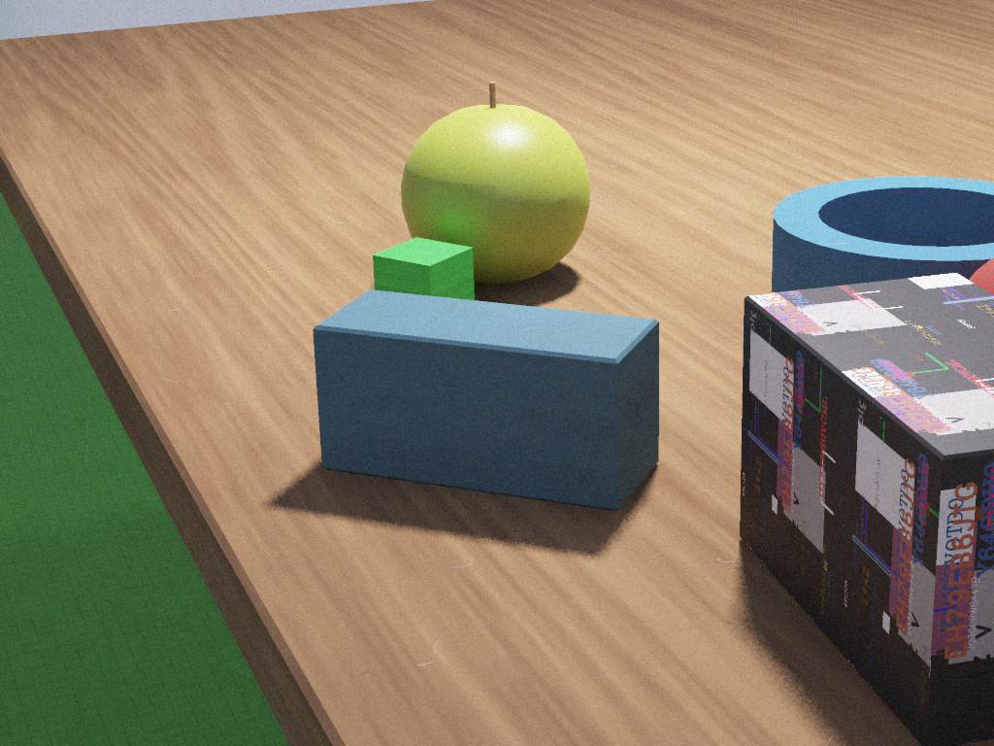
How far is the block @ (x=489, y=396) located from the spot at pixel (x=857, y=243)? 6.1 inches
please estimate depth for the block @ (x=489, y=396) 21.6 inches
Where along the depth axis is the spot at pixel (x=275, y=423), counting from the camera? 24.4 inches
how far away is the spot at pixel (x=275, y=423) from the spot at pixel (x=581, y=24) 29.0 inches
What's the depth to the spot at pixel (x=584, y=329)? 21.8 inches
